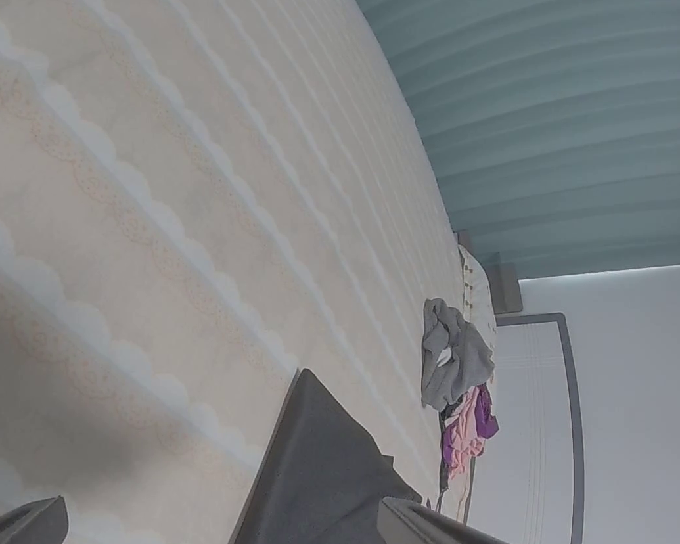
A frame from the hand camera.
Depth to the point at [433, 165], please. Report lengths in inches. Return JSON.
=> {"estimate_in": 66.0}
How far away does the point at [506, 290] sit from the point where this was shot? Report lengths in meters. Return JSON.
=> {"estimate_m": 1.842}
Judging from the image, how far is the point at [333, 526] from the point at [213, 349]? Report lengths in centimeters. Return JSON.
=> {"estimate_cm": 20.4}
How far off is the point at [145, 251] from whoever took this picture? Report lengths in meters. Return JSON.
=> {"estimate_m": 0.156}
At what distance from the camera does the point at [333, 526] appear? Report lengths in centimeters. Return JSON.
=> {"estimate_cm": 25.3}
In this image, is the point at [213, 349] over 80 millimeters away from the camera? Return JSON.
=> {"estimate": true}
